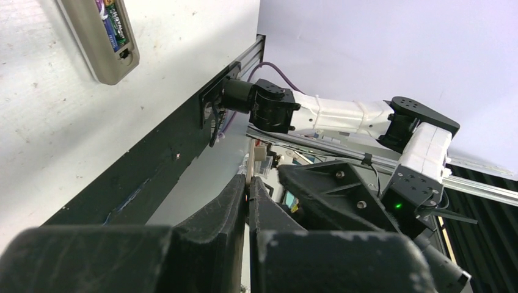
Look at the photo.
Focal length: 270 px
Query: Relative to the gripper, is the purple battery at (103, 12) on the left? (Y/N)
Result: Y.
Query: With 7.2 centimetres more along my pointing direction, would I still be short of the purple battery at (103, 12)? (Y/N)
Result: Y.
